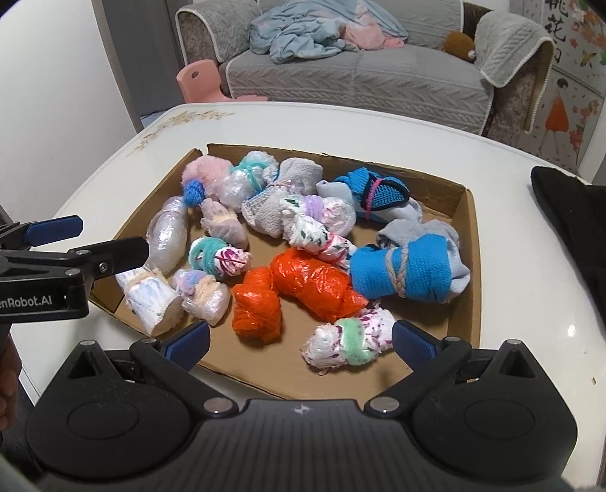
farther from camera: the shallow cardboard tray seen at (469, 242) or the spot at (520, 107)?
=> spot at (520, 107)
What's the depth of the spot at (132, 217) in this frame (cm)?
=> 24.9
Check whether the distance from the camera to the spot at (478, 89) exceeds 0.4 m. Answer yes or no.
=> yes
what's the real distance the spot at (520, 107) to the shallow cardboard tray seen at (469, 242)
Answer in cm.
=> 110.6
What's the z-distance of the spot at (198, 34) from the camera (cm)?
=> 92.9
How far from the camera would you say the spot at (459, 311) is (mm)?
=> 187
